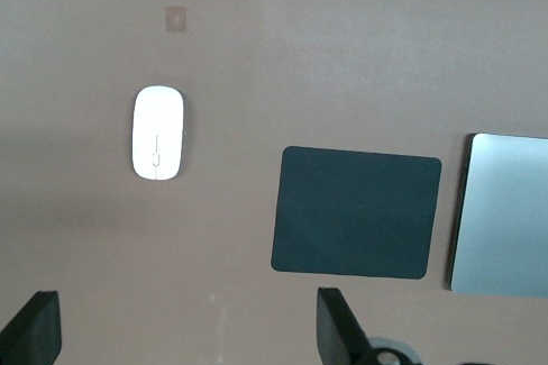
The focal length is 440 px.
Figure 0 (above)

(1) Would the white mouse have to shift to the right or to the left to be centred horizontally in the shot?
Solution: right
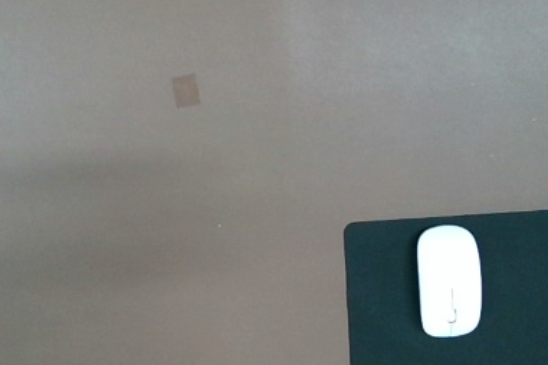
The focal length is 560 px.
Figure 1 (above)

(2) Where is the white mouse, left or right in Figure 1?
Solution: right
